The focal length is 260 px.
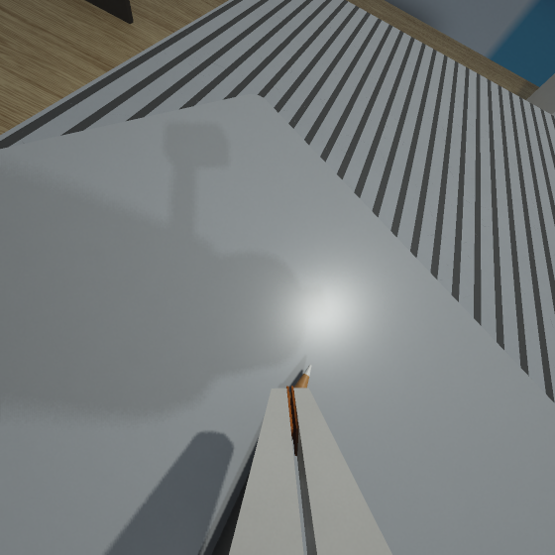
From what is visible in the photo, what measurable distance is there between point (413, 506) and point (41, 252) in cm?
27.3

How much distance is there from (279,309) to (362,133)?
0.809ft

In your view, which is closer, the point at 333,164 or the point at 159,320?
the point at 159,320

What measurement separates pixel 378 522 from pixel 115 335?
18.4 cm

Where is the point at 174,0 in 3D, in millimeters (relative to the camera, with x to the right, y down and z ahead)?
(-726, -1960, 1813)

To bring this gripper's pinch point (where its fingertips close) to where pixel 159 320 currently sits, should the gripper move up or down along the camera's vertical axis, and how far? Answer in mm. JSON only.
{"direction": "up", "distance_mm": 25}

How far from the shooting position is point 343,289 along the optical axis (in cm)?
20.3

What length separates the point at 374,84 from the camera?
14.10 inches

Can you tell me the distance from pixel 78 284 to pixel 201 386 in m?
0.097

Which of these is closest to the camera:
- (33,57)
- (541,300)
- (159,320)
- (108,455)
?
(108,455)

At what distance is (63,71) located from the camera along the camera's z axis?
4.196ft

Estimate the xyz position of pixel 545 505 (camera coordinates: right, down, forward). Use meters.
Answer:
(0.179, 0.153, 0.171)

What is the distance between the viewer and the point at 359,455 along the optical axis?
0.512 feet

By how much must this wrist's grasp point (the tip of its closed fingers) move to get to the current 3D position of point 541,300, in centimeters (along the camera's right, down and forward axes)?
(26.0, -2.9, 14.7)

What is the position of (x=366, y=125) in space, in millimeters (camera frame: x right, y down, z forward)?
(107, -184, 310)

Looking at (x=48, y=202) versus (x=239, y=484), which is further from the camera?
(x=48, y=202)

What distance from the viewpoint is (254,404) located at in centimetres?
15.3

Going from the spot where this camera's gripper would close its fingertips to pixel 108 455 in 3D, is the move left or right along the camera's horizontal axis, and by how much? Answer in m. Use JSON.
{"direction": "left", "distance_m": 0.089}

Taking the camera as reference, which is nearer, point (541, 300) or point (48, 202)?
point (48, 202)

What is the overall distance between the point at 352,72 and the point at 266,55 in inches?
4.89

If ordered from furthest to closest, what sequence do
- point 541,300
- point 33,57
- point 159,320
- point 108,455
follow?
point 33,57
point 541,300
point 159,320
point 108,455

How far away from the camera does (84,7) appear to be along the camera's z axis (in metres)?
1.531

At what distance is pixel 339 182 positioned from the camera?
0.834ft

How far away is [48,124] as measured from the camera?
0.655ft

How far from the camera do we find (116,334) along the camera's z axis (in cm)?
15.1

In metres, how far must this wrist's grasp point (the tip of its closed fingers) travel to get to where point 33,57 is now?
2.026

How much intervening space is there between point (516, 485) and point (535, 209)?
0.321m
